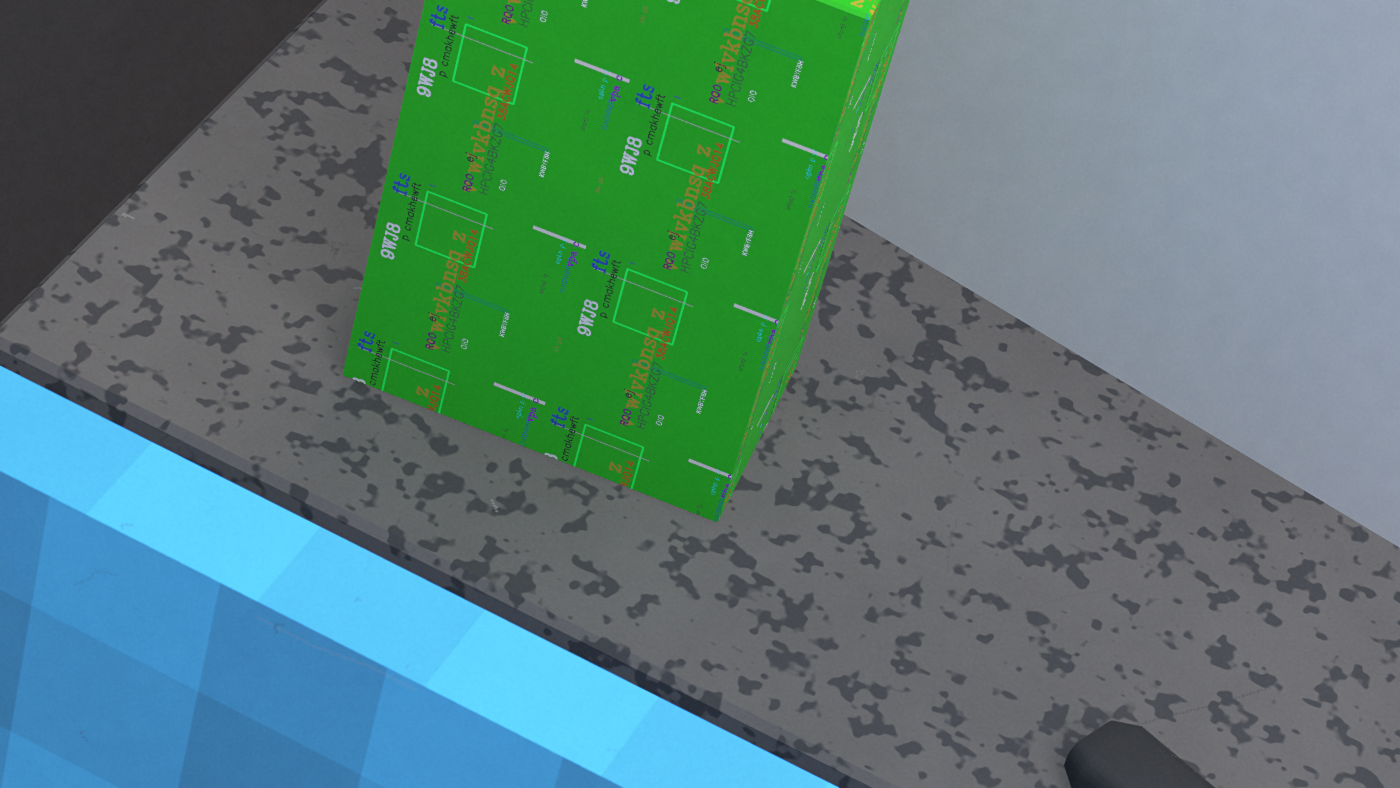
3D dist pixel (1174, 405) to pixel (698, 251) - 170 millimetres
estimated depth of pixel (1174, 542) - 1143 millimetres
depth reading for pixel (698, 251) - 1063 millimetres
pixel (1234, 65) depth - 1115 millimetres
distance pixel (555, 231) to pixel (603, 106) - 40 millimetres
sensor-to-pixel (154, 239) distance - 1145 millimetres
